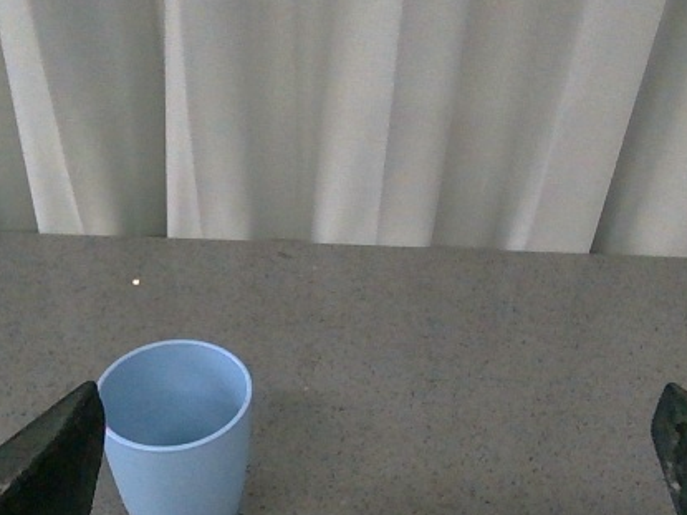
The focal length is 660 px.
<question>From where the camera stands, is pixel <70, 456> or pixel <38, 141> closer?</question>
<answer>Pixel <70, 456>.</answer>
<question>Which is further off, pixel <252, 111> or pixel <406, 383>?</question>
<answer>Pixel <252, 111>.</answer>
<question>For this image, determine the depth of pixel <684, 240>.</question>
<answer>Approx. 69 centimeters.</answer>
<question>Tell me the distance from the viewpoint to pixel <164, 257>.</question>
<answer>Approx. 66 centimeters.</answer>
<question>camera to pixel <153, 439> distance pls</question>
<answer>Approx. 39 centimeters.</answer>
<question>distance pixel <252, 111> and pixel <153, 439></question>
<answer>Approx. 34 centimeters.</answer>
